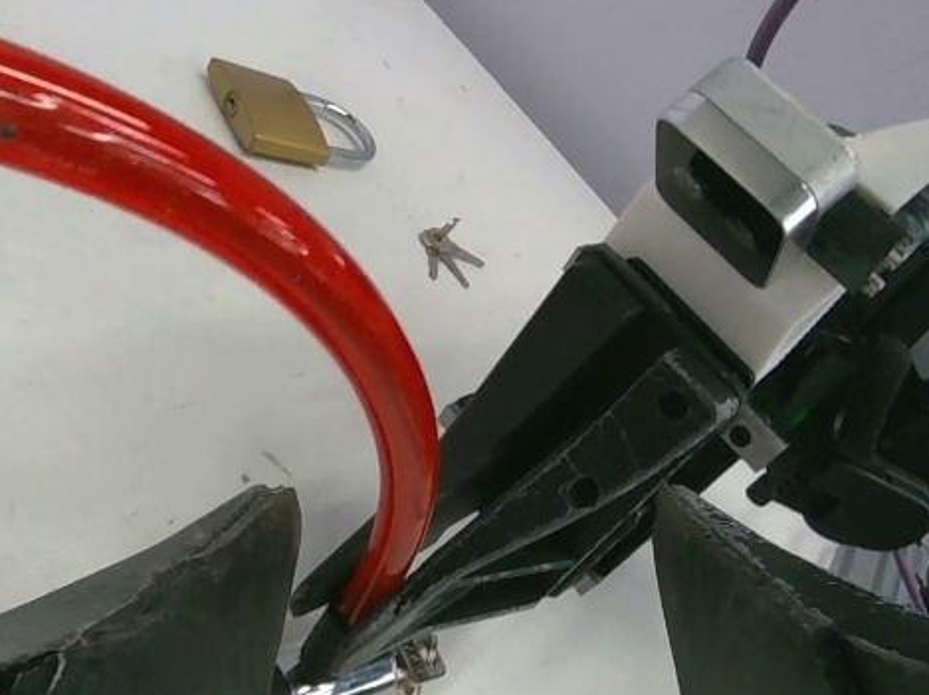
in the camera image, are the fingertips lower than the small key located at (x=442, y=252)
Yep
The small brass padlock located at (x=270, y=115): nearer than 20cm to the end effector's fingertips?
Nope
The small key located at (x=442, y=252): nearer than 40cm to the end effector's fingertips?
Yep
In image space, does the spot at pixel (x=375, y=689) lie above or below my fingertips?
Below
